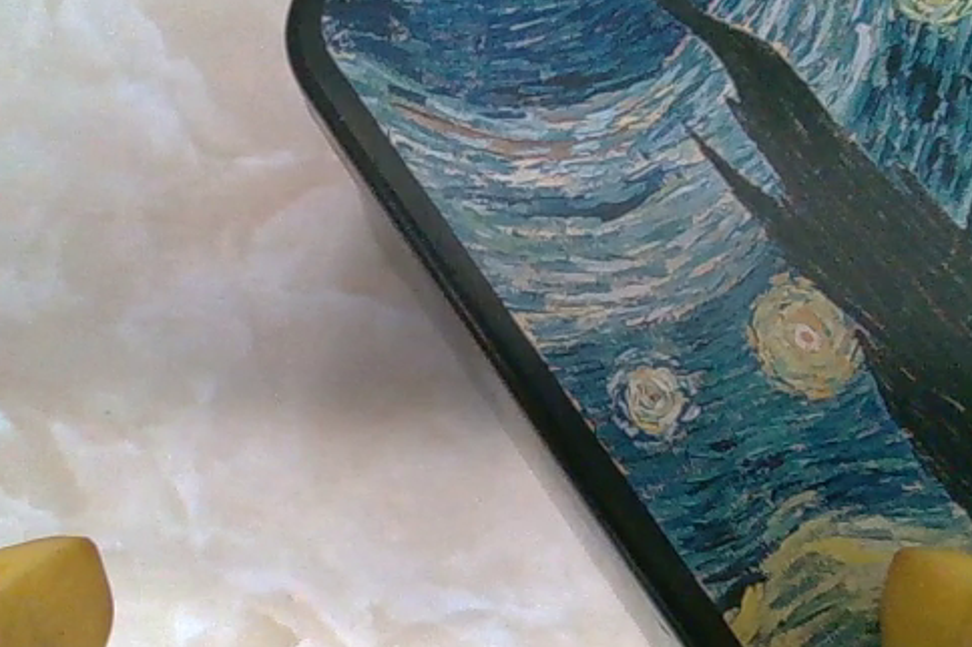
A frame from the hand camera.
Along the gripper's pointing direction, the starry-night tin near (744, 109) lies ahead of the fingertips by 3.7 centimetres.
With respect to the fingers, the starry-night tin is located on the right.
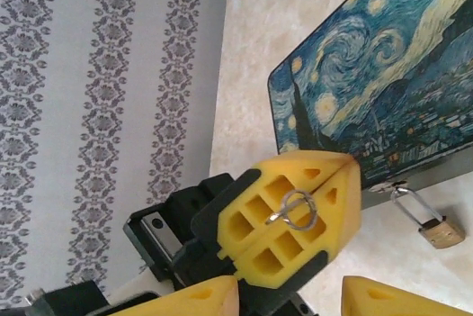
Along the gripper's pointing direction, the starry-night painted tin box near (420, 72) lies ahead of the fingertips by 19.6 centimetres.
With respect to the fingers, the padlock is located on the right.
